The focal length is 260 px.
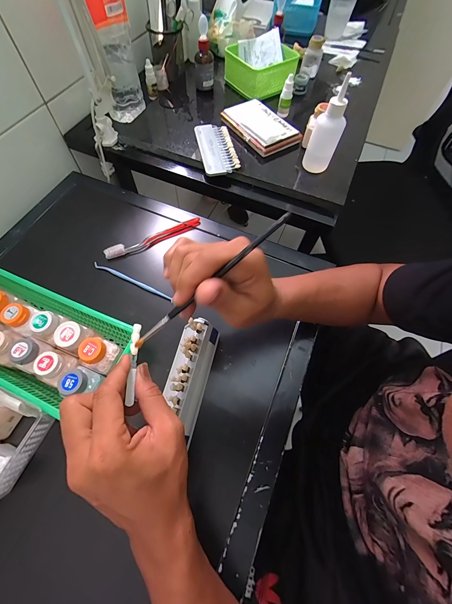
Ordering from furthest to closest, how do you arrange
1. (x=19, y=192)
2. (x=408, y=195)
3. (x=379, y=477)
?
(x=408, y=195) > (x=19, y=192) > (x=379, y=477)

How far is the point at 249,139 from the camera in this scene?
1.636ft

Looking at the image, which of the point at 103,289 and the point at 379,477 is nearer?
the point at 379,477

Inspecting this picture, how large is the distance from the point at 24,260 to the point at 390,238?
1.14 meters

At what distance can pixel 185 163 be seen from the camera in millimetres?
502

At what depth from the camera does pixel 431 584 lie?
0.873 ft

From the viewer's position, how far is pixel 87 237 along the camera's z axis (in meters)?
0.53

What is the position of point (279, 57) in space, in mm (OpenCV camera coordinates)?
(125, -586, 578)

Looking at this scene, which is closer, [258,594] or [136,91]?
[258,594]

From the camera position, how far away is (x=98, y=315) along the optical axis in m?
0.36

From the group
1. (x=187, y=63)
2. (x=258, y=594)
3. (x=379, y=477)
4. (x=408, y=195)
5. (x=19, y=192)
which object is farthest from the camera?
(x=408, y=195)

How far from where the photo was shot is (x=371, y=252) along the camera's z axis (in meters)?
1.03

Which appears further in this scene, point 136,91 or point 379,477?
point 136,91

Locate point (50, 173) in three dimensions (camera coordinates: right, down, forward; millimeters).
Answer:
(-392, -288, 529)

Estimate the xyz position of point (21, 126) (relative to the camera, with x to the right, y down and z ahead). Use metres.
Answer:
(-0.404, -0.346, 0.458)

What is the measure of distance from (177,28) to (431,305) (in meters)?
0.79

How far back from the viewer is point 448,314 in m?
0.30

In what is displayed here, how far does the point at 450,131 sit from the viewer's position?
34.38 inches

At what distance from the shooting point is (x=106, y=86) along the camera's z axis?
44.6 cm

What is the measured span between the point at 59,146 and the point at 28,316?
437 millimetres

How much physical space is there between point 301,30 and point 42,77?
2.534 ft

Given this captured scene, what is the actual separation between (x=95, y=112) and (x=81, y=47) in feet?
0.32

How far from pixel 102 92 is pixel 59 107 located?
0.417 ft
